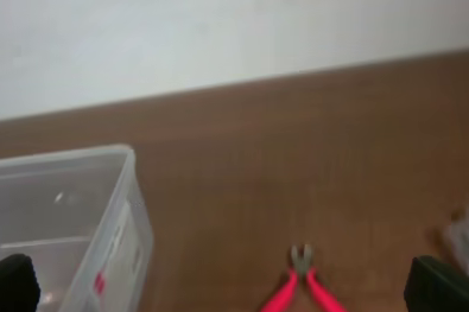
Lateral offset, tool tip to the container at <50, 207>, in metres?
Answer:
Estimate: 0.160 m to the left.
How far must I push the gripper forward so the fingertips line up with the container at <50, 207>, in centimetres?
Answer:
The container at <50, 207> is 22.6 cm ahead.
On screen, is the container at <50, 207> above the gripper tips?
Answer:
Yes.
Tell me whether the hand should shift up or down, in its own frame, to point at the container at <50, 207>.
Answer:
Shift down.
